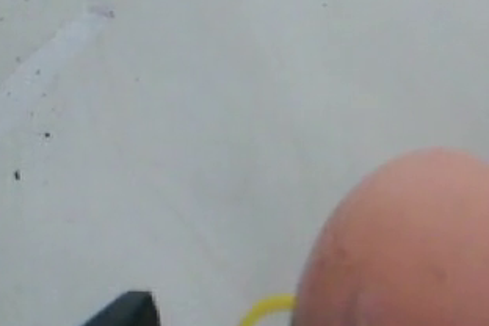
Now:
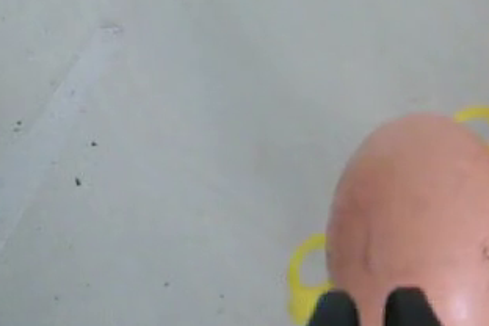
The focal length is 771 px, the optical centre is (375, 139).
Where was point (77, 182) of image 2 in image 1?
[16, 176]
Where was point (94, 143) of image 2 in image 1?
[48, 134]
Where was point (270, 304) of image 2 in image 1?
out of view
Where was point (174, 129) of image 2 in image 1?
[145, 134]
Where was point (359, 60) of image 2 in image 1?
[377, 93]
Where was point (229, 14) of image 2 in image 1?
[237, 17]
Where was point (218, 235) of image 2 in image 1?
[167, 269]
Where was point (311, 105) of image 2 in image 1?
[310, 135]
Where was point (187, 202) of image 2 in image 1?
[139, 223]
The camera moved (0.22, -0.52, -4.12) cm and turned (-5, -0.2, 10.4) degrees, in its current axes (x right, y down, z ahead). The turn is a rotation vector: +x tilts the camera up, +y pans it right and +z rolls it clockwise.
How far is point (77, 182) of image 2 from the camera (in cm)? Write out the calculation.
In image 1: (16, 176)
Lens distortion: small
With the camera's turn undone = (16, 176) rotated by (5, 0.2, -10.4) degrees = (27, 173)
Shift in x = 27 - 77 = -50 px
Pixels from centre = 27 - 375 = -348 px
Depth = (focal length × move right - pixels from centre × move ahead) / shift = (771 × 0.22 - (-348) × (-4.12)) / (-50) = (169.62 - 1433.76) / (-50) = -1264.14 / (-50) = 25.3 cm
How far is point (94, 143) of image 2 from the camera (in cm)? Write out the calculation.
In image 1: (48, 134)
Lens distortion: small
With the camera's turn undone = (48, 134) rotated by (5, 0.2, -10.4) degrees = (49, 126)
Shift in x = 49 - 94 = -45 px
Pixels from centre = 49 - 375 = -326 px
Depth = (focal length × move right - pixels from centre × move ahead) / shift = (771 × 0.22 - (-326) × (-4.12)) / (-45) = (169.62 - 1343.12) / (-45) = -1173.5 / (-45) = 26.1 cm
